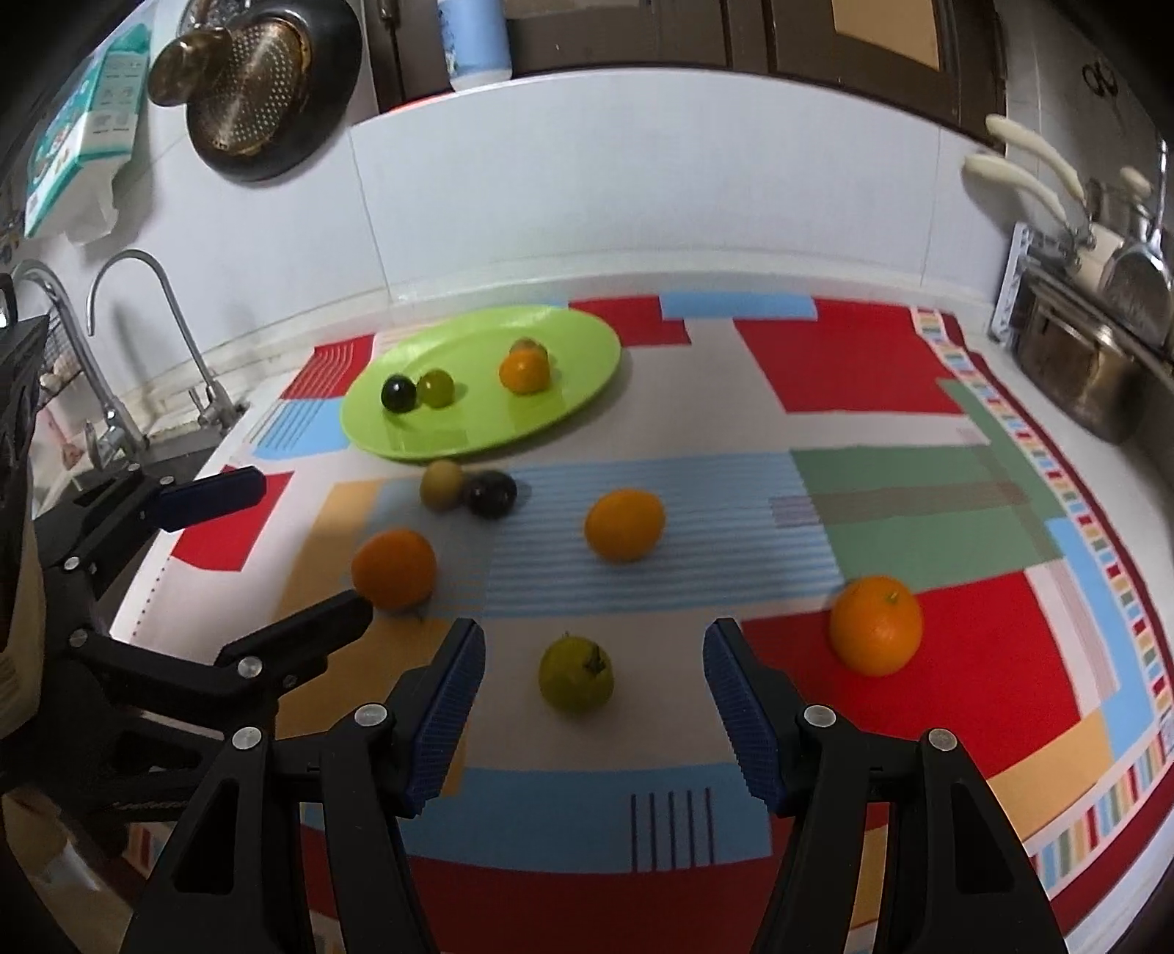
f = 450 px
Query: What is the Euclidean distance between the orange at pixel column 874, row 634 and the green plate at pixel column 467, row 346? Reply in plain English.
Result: The straight-line distance between the orange at pixel column 874, row 634 and the green plate at pixel column 467, row 346 is 366mm.
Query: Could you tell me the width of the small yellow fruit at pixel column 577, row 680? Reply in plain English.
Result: In reality, the small yellow fruit at pixel column 577, row 680 is 26mm wide.
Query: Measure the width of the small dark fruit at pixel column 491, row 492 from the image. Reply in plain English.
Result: In reality, the small dark fruit at pixel column 491, row 492 is 27mm wide.
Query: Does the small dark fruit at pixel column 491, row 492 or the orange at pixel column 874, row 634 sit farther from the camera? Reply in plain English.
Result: When the small dark fruit at pixel column 491, row 492 and the orange at pixel column 874, row 634 are compared by camera distance, the farther is the small dark fruit.
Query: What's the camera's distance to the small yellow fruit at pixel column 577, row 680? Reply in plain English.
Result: From where the picture was taken, the small yellow fruit at pixel column 577, row 680 is about 147mm away.
